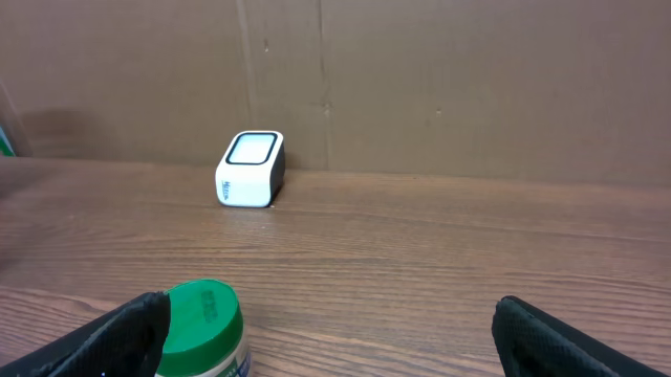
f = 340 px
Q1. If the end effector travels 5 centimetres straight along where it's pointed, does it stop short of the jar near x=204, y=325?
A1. Yes

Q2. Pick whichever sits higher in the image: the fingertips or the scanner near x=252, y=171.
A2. In the image, the scanner near x=252, y=171 appears higher than the fingertips.

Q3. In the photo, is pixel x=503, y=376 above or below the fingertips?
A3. In the photo, pixel x=503, y=376 is below the fingertips.

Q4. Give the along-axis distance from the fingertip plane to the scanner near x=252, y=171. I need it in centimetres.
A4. 40.4 centimetres in the pointing direction.

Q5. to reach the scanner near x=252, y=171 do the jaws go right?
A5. No

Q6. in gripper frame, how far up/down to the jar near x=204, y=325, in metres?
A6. In the end effector's frame, the vertical correction needed to align with the jar near x=204, y=325 is 0.104 metres down.

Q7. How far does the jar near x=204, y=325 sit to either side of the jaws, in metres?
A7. 0.084 metres to the left, approximately.

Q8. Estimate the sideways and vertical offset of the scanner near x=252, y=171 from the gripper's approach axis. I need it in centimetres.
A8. It's 12.4 centimetres to the left and 12.0 centimetres down in the gripper's frame.

